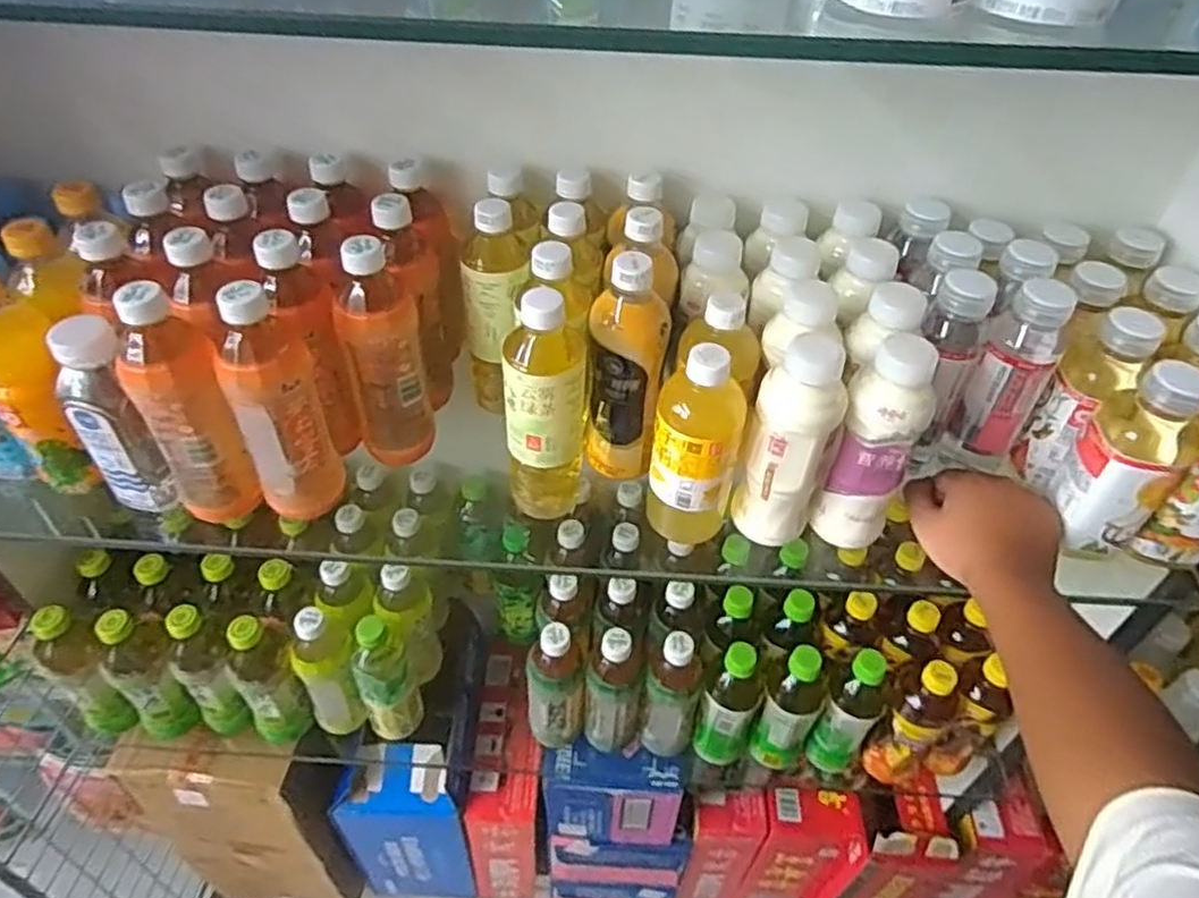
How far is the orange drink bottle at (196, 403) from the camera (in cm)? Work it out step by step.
Endpoints: (124, 285), (246, 519)
Physical size ≈ 20.3 cm
Size in pixels = sqrt((246 - 124)^2 + (519 - 285)^2) = 264 px
Focal length ≈ 750 px
Depth = focal length * physical size / size in pixels = 750 * 20.3 / 264 = 57.7 cm
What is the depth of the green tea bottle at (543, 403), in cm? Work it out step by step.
Endpoints: (543, 285), (543, 520)
Physical size ≈ 18.6 cm
Size in pixels = 520 - 285 = 235 px
Depth = focal length * physical size / size in pixels = 750 * 18.6 / 235 = 59.4 cm
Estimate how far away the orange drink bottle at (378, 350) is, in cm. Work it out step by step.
Endpoints: (355, 235), (412, 463)
Physical size ≈ 19.8 cm
Size in pixels = sqrt((412 - 355)^2 + (463 - 235)^2) = 235 px
Depth = focal length * physical size / size in pixels = 750 * 19.8 / 235 = 63.2 cm
